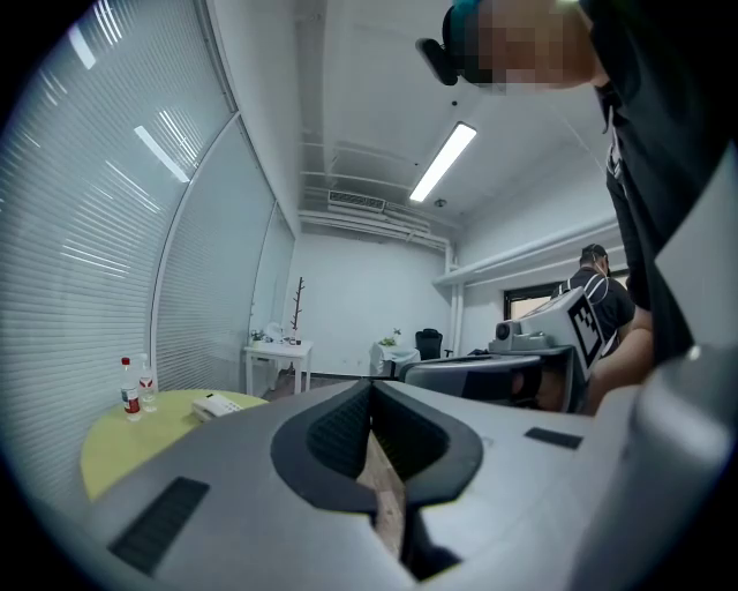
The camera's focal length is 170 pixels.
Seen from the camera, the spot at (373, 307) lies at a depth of 3.2 metres.
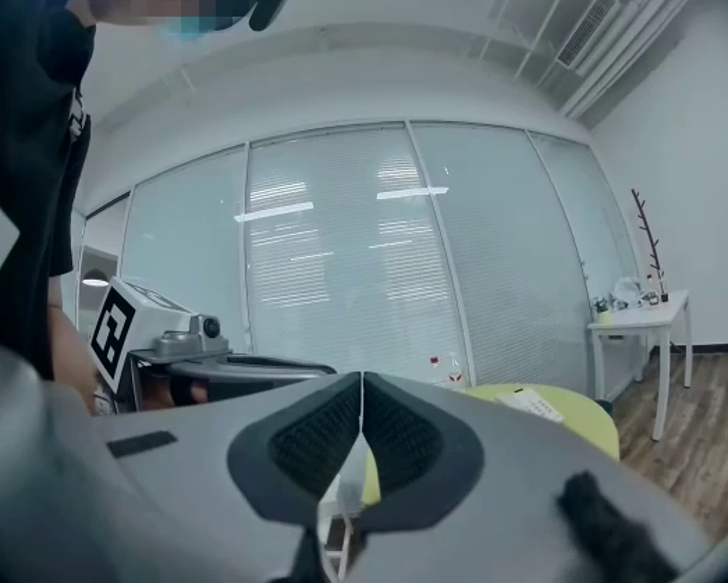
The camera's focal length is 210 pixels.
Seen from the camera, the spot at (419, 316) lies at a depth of 1.1 metres.
